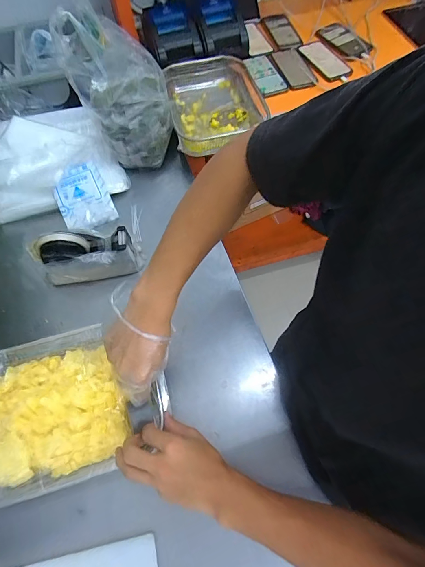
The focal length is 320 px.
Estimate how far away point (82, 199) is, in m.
0.681
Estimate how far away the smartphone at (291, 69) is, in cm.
87.7
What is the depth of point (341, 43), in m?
0.906
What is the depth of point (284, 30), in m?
0.960
